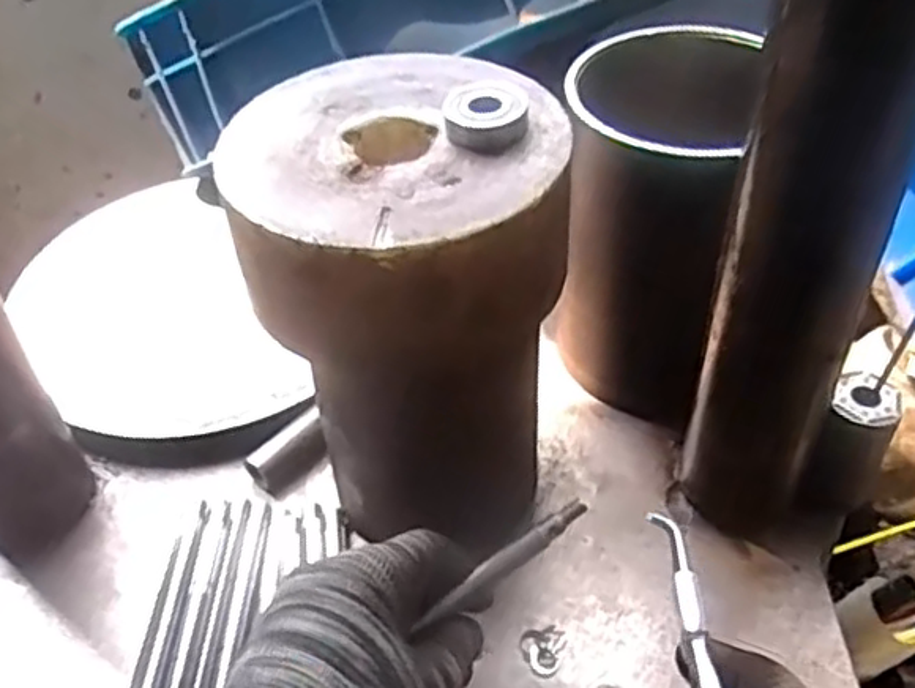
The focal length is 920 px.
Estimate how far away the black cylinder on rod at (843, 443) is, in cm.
48.4
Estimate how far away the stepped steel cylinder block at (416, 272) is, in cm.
45.0
